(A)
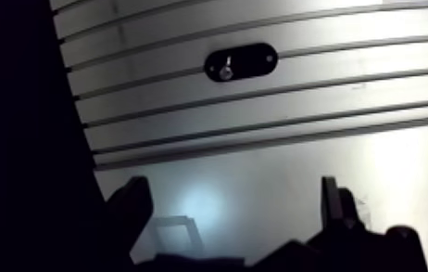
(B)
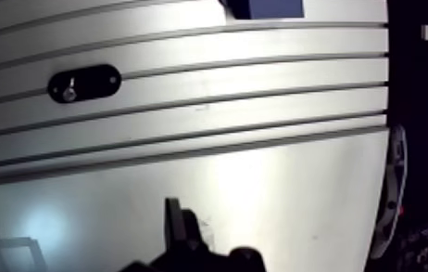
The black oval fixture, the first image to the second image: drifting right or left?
left
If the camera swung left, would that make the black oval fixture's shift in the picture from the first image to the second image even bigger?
no
